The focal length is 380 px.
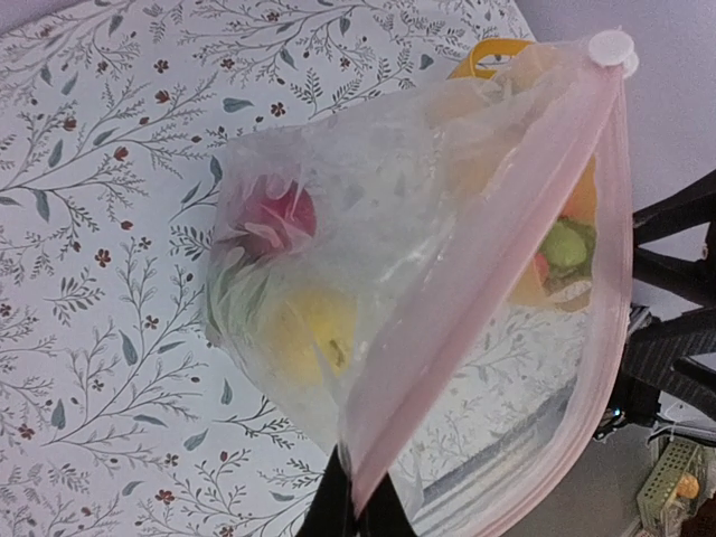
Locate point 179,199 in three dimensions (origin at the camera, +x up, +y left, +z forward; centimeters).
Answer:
(6.2, 17.0, 34.1)

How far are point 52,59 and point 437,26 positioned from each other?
50.7cm

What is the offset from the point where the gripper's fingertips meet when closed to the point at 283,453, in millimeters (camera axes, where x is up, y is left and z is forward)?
(-144, 73, 262)

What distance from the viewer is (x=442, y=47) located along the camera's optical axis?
466 millimetres

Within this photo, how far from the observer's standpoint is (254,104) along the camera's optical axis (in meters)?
0.374

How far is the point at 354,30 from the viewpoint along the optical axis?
421 millimetres

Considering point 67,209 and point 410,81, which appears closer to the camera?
point 67,209

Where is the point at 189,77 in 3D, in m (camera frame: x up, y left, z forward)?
(0.199, 0.177, 0.350)

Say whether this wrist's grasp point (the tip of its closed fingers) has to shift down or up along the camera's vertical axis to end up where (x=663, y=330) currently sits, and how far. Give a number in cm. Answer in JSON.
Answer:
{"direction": "up", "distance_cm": 3.4}

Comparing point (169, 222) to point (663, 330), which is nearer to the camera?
point (663, 330)

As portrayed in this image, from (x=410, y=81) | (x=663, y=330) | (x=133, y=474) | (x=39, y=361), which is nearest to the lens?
(x=663, y=330)

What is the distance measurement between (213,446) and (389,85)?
1.479 ft

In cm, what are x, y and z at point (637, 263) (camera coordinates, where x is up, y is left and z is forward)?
(0.0, -11.1, 12.2)

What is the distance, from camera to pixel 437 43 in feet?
1.524

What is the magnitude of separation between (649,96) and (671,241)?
253mm

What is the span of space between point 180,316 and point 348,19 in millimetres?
403

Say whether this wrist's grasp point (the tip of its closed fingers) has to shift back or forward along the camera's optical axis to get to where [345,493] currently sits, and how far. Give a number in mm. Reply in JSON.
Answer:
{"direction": "back", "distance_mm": 25}

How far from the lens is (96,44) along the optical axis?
0.313 meters

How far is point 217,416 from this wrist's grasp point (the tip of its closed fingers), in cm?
29.5

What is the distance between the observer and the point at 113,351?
0.308m

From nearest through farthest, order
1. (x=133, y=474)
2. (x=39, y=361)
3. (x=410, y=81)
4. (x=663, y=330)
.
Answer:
1. (x=663, y=330)
2. (x=39, y=361)
3. (x=133, y=474)
4. (x=410, y=81)

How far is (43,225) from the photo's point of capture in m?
0.290

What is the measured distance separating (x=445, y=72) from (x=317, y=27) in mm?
181

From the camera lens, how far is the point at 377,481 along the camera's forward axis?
7.1cm

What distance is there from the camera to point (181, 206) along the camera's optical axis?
1.122ft

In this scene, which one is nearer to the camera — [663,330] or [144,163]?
[663,330]

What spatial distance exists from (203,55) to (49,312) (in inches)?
12.35
